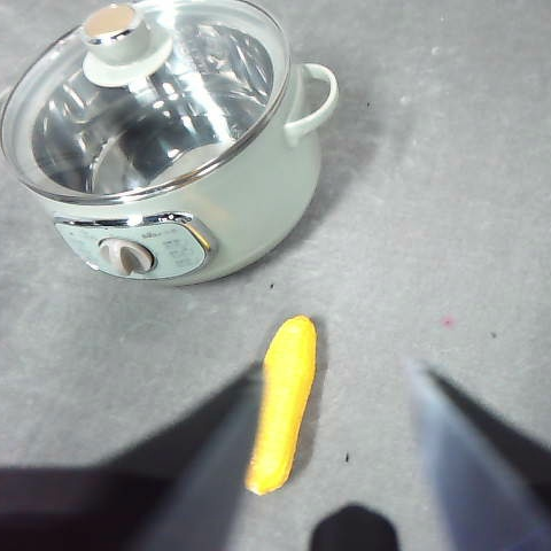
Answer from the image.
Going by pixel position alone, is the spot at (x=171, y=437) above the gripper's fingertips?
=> No.
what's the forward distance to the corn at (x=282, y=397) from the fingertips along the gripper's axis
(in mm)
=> Approximately 202 mm.
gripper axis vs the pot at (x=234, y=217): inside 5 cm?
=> No.
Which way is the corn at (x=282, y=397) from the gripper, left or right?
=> Left.
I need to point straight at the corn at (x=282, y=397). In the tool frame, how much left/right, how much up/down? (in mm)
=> 46 mm to the left and 147 mm down.
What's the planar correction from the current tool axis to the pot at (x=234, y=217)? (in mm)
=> 86 mm to the left and 31 mm down.
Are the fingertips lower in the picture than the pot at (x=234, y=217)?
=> Yes.
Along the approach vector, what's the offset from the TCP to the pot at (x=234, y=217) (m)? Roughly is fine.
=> Approximately 0.27 m.
